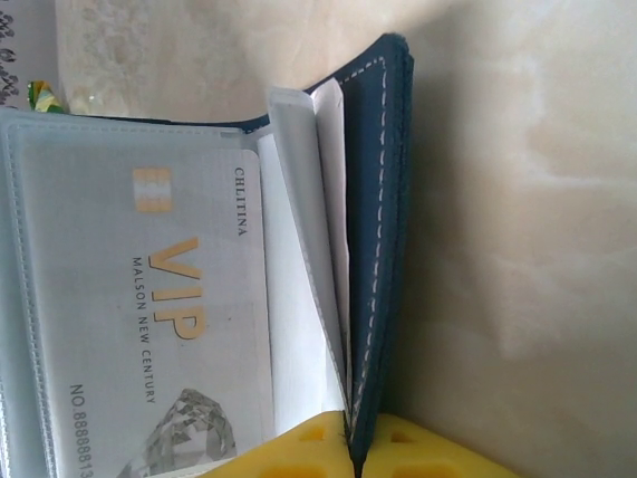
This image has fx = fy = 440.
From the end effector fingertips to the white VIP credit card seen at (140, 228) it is 6.6 centimetres.
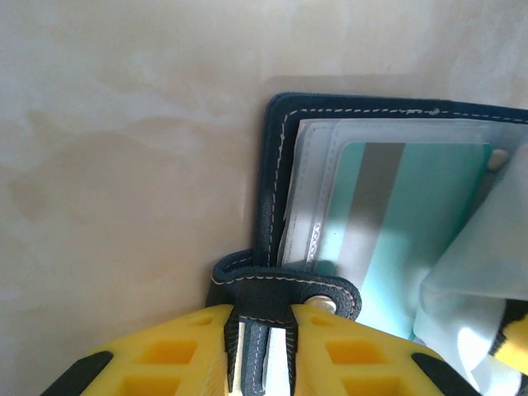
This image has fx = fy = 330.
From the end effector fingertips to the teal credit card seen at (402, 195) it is 5.5 centimetres.
